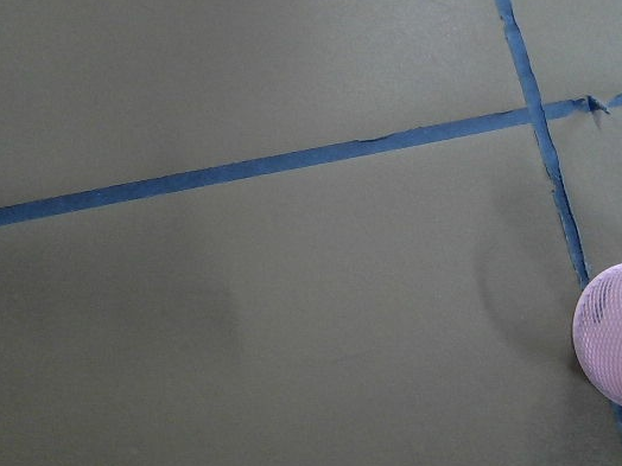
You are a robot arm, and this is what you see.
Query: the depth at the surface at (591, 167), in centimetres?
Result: 32.3cm
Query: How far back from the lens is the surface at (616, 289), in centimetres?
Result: 28.6cm
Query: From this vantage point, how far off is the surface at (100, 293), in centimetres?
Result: 30.0cm
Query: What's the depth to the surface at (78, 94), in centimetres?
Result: 31.7cm
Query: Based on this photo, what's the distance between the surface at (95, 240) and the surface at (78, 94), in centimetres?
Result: 8.6cm
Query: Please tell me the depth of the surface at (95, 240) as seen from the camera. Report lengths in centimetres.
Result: 30.4cm
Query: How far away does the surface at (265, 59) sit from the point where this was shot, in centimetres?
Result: 32.5cm
